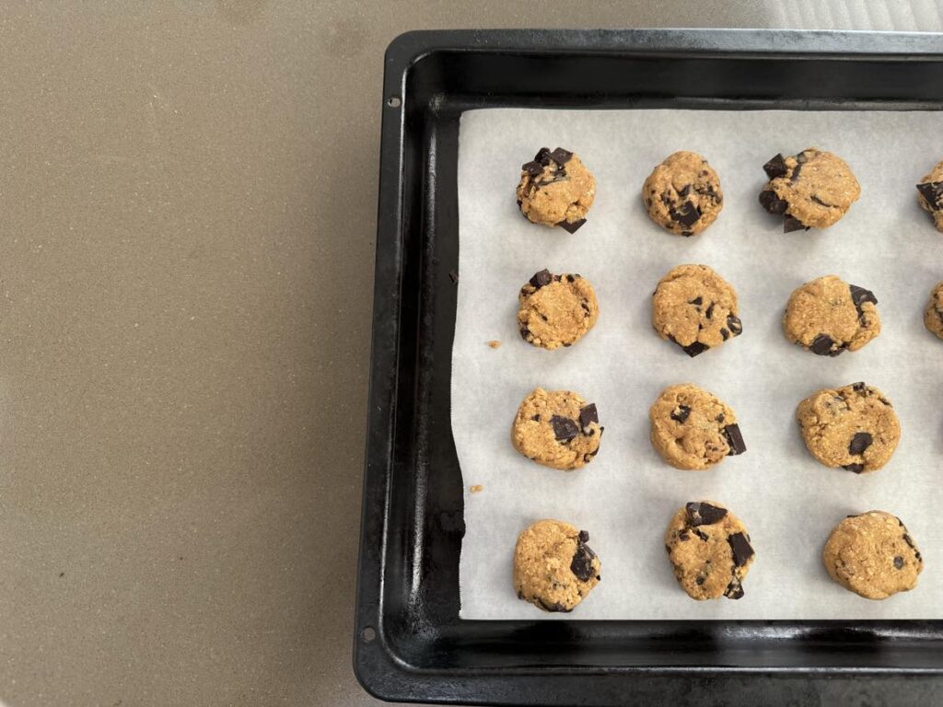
Seen from the camera, the cookie dough ball at pixel [850, 427] lies at a depth of 52.3 centimetres.
Seen from the camera, the chocolate chunk cookie at pixel [809, 190] lies at a depth of 53.8 centimetres.
Seen from the camera, point [123, 40] lies at a depth of 65.3 centimetres.
Seen from the camera, point [811, 596] lies at a depth of 52.0 centimetres.
Seen from the camera, point [50, 402] lies at a depth of 60.2 centimetres.
Seen from the camera, point [880, 561] lies at a depth of 50.6 centimetres.
The segment joining the cookie dough ball at pixel [850, 427] and the chocolate chunk cookie at pixel [809, 190] has a length of 12.6 centimetres.
